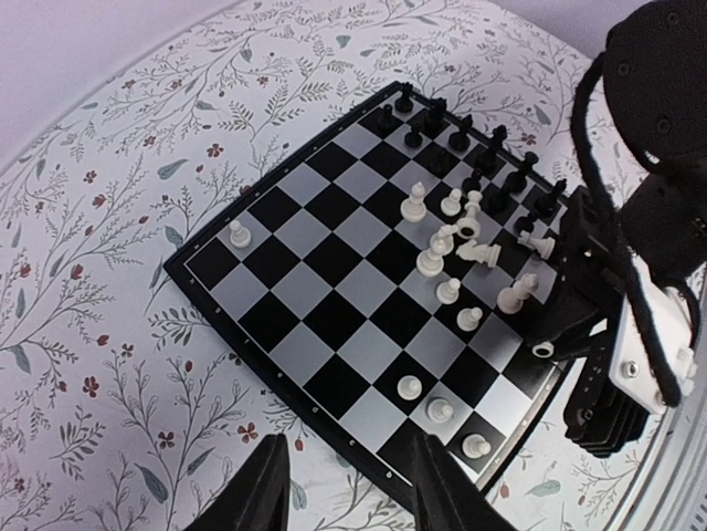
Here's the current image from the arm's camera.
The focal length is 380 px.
[INFO] the spot at (x=265, y=251) z distance from camera: 270 mm
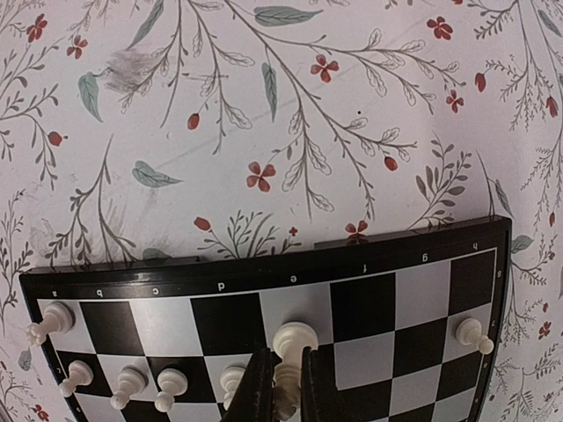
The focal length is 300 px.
[INFO] the spot at (x=391, y=129) z distance from camera: 140 mm
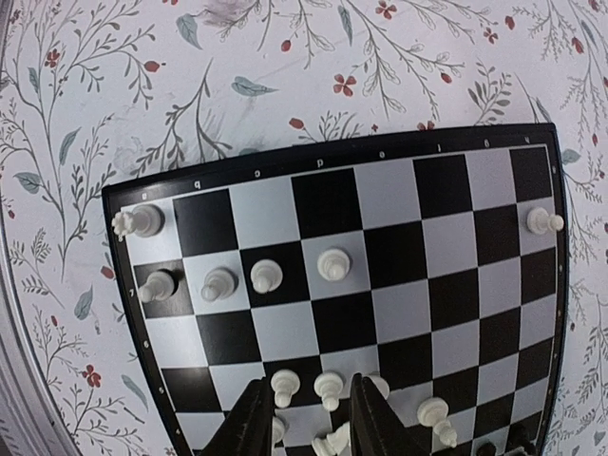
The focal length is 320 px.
[INFO] the spot at (x=475, y=113) z distance from camera: 173 mm
